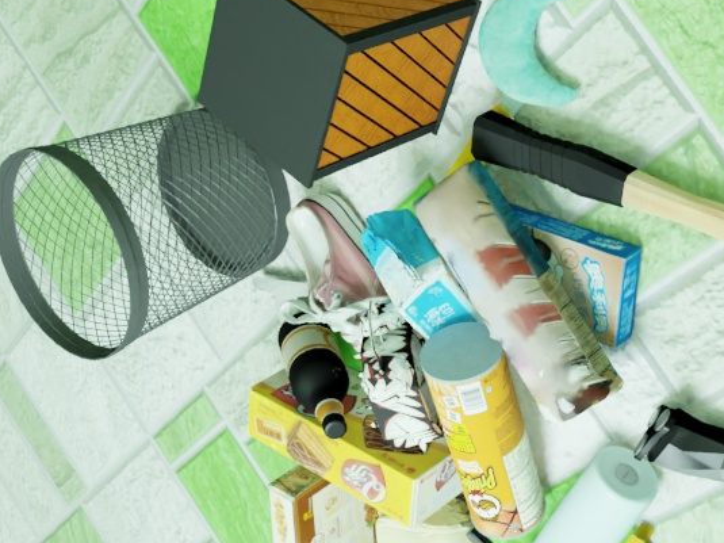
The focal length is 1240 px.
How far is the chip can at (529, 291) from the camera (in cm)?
105.3
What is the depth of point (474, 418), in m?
1.10
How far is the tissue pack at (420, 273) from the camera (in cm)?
112.5
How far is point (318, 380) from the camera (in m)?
1.23
